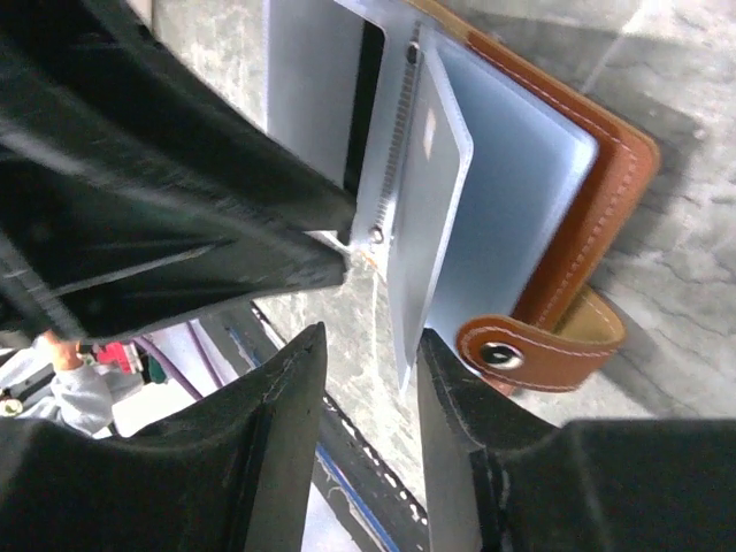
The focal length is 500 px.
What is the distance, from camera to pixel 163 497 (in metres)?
0.050

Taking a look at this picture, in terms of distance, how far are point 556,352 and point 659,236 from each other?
3.5cm

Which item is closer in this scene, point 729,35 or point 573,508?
point 573,508

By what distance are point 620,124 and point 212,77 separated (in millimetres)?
248

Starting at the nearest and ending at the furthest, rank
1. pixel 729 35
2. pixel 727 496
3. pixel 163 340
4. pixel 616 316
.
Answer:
pixel 727 496 → pixel 729 35 → pixel 616 316 → pixel 163 340

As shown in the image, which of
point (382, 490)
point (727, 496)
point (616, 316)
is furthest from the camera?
point (382, 490)

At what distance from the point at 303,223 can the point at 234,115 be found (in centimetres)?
4.1

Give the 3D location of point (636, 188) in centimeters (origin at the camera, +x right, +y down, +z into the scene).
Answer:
(5.5, -1.8, 10.0)

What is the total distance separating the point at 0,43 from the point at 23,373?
3.749ft

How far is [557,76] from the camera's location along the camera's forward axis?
4.55 inches

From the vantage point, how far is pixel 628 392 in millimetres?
130

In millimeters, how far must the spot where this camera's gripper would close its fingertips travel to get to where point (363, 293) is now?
81

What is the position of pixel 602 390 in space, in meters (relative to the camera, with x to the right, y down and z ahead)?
(0.066, 0.032, 0.137)

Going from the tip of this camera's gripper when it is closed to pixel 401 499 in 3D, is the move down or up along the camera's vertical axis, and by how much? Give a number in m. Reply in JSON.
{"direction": "down", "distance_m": 0.107}

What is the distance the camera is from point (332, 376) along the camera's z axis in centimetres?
29.8

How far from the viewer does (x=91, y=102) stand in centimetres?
13.2

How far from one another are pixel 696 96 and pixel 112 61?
0.449 ft

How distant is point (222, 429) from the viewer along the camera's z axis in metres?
0.073

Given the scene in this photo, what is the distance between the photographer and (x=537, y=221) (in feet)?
0.382

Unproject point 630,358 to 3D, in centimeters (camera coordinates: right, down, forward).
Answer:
(6.8, 2.1, 12.6)

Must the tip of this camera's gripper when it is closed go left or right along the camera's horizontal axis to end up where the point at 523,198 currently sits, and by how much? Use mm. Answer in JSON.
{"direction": "right", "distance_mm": 37}

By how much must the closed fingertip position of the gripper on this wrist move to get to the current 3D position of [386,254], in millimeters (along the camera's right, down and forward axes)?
(7, -26, 39)

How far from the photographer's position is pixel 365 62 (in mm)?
149

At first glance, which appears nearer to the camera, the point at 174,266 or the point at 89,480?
the point at 89,480

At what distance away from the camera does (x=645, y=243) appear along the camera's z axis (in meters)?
0.112

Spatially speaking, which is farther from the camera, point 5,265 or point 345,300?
point 345,300

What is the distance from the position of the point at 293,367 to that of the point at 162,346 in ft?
2.694
